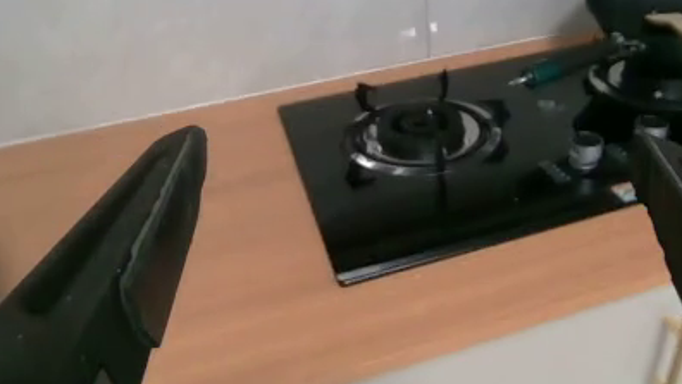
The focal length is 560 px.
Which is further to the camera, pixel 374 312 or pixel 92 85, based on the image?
pixel 92 85

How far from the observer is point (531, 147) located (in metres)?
0.69

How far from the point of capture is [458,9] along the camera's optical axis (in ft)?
3.04

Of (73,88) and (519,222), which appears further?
(73,88)

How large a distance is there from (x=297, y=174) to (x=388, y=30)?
35.2cm

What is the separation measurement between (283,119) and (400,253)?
30.1 cm

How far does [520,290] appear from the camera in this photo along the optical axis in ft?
1.72

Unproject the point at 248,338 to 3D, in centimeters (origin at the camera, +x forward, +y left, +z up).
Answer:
(51.8, 8.1, -13.0)

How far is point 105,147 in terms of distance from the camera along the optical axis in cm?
82.4

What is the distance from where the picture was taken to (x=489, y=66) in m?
0.90

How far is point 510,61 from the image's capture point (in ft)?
2.99

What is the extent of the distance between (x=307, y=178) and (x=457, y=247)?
215 millimetres

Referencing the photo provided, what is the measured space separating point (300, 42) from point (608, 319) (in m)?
0.60

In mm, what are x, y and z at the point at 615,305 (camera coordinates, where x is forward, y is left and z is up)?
(526, -263, -109)

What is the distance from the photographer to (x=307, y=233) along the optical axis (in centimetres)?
62.1

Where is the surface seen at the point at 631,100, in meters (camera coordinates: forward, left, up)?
(0.724, -0.391, 0.123)

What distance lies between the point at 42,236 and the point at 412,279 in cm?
44.0

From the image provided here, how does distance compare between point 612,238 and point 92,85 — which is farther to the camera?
point 92,85

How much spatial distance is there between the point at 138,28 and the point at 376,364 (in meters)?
0.60

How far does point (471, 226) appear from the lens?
0.59m

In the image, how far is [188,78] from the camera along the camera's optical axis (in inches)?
34.92
